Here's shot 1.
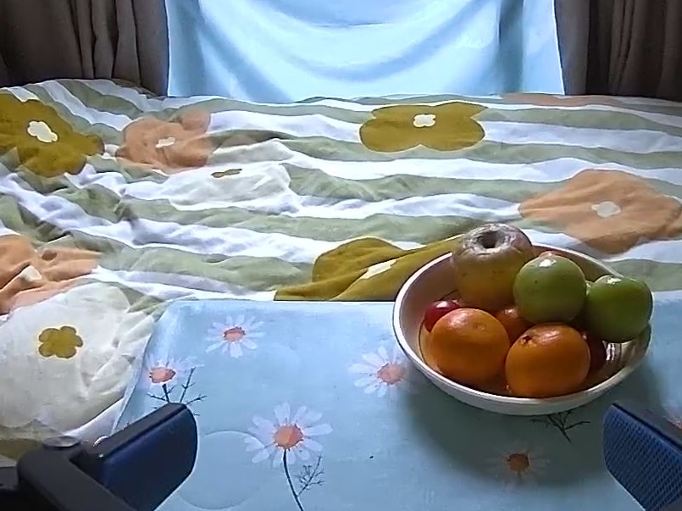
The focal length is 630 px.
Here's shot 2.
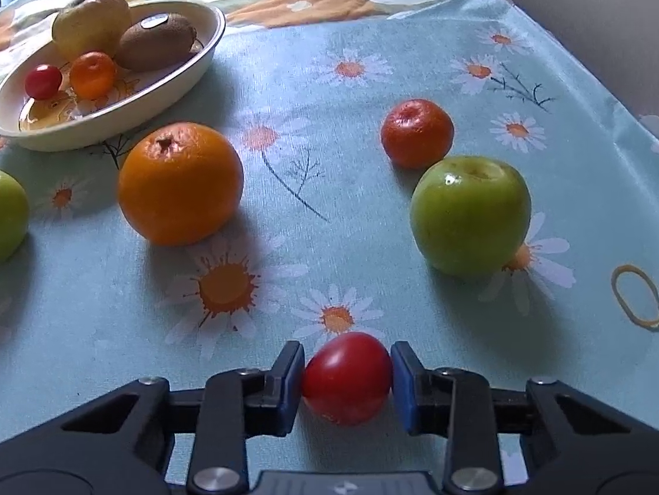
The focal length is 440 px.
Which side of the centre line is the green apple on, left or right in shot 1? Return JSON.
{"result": "right"}
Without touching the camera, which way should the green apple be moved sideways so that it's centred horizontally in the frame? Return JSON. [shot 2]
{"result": "left"}
